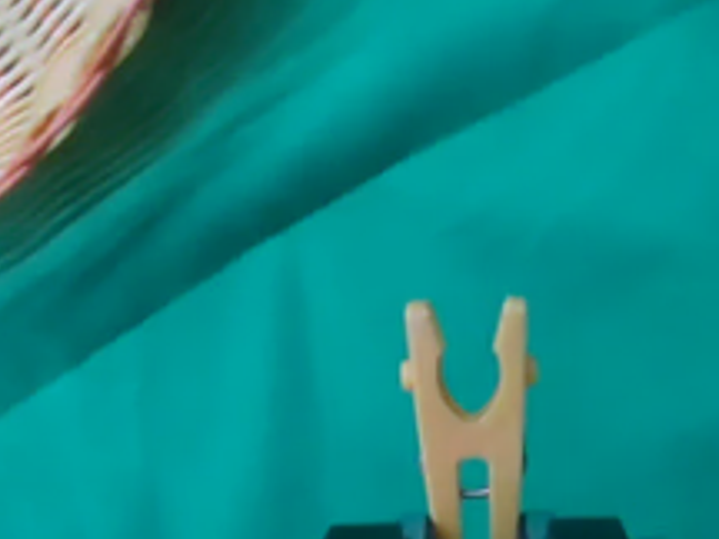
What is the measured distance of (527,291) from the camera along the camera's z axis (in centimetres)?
31.7

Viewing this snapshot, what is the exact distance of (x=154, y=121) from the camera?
14.22 inches

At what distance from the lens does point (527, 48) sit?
30.5 centimetres

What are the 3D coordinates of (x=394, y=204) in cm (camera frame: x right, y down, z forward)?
(0.8, -1.4, 33.1)

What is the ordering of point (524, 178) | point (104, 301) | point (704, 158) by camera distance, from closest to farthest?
point (704, 158) → point (524, 178) → point (104, 301)

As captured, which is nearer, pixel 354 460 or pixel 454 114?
pixel 454 114

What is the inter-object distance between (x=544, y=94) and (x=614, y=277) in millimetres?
40

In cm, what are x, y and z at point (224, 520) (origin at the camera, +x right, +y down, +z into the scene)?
(-3.2, 6.0, 37.5)

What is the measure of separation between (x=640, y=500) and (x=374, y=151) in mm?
93

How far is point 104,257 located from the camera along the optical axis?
0.377m

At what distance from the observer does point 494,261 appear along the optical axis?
32.0 centimetres

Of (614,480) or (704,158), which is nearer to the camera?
(704,158)

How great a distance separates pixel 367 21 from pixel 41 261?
0.381ft

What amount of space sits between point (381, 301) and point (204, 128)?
59 millimetres

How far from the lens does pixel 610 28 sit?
0.294 m

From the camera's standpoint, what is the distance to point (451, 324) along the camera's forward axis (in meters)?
0.329

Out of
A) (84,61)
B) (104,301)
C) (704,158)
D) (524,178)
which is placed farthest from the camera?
(104,301)

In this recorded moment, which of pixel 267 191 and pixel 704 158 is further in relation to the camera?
pixel 267 191

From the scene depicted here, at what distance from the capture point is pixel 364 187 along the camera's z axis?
335 mm

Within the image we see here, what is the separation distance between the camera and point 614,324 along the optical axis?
1.007ft

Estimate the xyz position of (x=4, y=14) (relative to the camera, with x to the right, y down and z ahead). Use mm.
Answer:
(-86, -62, 373)

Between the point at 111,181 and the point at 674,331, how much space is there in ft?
0.479

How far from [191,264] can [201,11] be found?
2.37 inches
